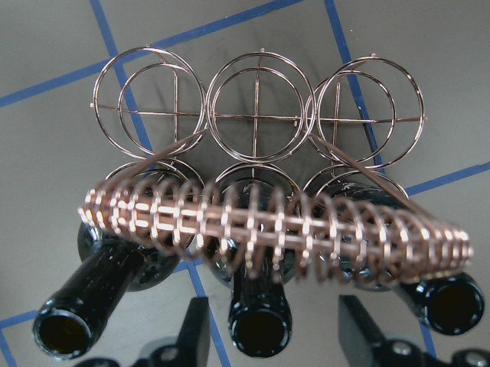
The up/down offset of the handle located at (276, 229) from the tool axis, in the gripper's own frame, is 5.7 centimeters up.
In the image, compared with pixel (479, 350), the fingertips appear higher.
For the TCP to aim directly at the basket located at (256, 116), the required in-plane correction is 0.1 centimeters to the left and 10.5 centimeters up.
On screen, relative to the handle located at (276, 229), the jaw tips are lower.
